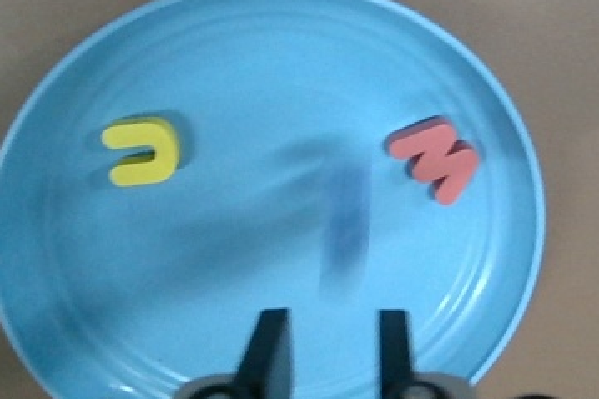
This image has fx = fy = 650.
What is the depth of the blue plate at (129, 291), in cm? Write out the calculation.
Physical size ≈ 19.3 cm
Opposite edges: (7, 136), (530, 292)
Size in pixels = √((530 − 7)² + (292 − 136)²) = 546 px
Distance = focal length × physical size / size in pixels = 650 × 19.3 / 546 = 23.0 cm
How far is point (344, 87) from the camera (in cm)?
23.9
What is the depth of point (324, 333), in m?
0.27
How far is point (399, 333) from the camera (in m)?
0.14
